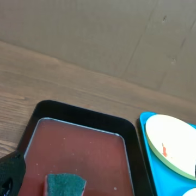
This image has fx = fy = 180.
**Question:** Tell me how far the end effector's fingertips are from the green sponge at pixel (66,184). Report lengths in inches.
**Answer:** 5.6 inches

